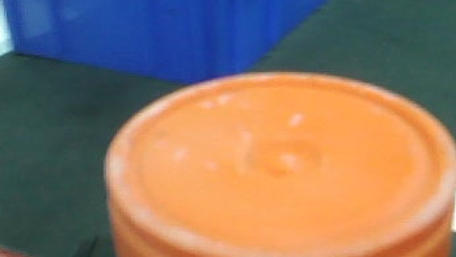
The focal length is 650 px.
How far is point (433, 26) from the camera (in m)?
0.89
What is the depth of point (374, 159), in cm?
8.5
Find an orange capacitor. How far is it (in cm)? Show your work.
Position in the image: (281, 202)
Opposite edges: (118, 254), (448, 254)
Span in the image = 448 - 118 = 330 px
Physical span ≈ 4.0 cm
Depth = focal length * physical span / span in the image = 650 * 4.0 / 330 = 7.9 cm
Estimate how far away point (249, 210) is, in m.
0.08
